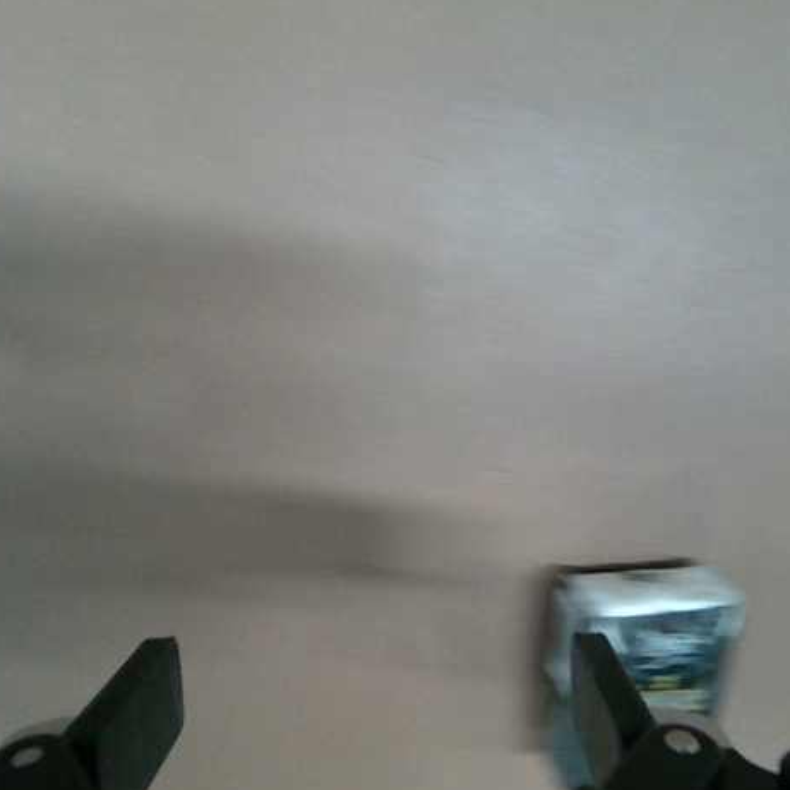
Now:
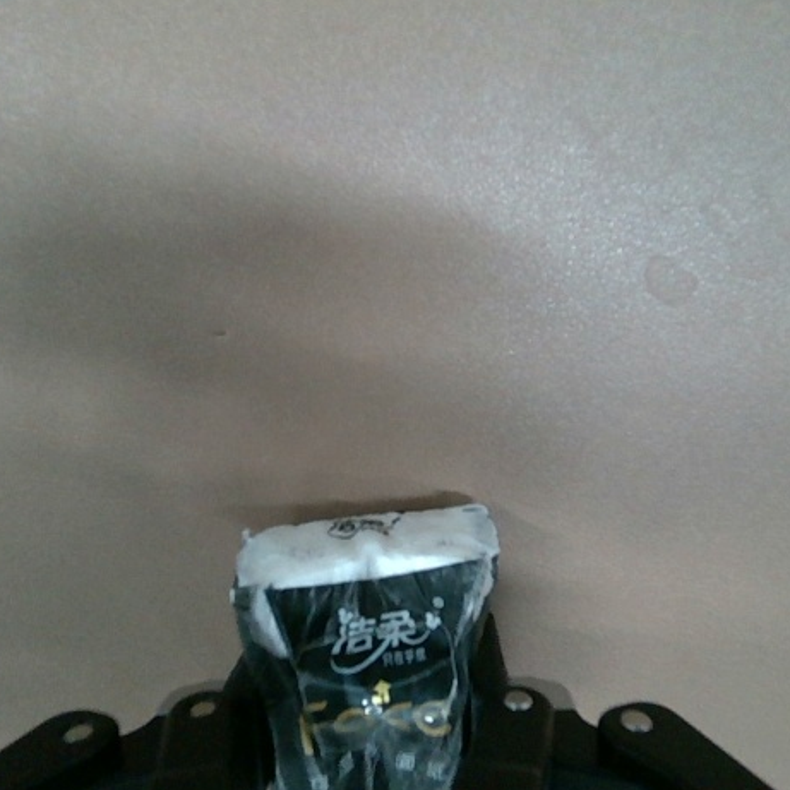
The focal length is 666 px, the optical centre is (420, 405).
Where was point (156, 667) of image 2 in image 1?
[445, 694]
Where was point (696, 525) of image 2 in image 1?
[784, 561]
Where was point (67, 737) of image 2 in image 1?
on the gripper
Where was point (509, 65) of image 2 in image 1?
[666, 303]
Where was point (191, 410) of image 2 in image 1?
[473, 526]
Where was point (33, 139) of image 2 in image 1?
[380, 372]
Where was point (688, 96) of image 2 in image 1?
[769, 310]
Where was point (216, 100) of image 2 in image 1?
[493, 339]
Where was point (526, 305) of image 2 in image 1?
[678, 440]
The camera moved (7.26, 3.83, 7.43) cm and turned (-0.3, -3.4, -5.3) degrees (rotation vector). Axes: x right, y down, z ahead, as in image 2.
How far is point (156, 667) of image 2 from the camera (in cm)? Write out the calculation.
In image 1: (445, 694)
Lens distortion: small
Without the rotation = (445, 694) rotated by (0.3, 3.4, 5.3) degrees = (458, 694)
Disparity in x = 458 - 156 = 302 px
Pixels from centre = 458 - 420 = 38 px
Depth = (focal length * move right - pixels from centre * move ahead) / disparity = (666 * 7.26 - 38 * 7.43) / 302 = (4835.16 - 282.34) / 302 = 4552.82 / 302 = 15.1 cm
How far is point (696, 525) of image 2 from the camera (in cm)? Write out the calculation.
In image 1: (784, 561)
Lens distortion: small
Without the rotation = (784, 561) rotated by (0.3, 3.4, 5.3) degrees = (820, 599)
Disparity in x = 820 - 696 = 124 px
Pixels from centre = 820 - 420 = 400 px
Depth = (focal length * move right - pixels from centre * move ahead) / disparity = (666 * 7.26 - 400 * 7.43) / 124 = (4835.16 - 2972) / 124 = 1863.16 / 124 = 15.0 cm
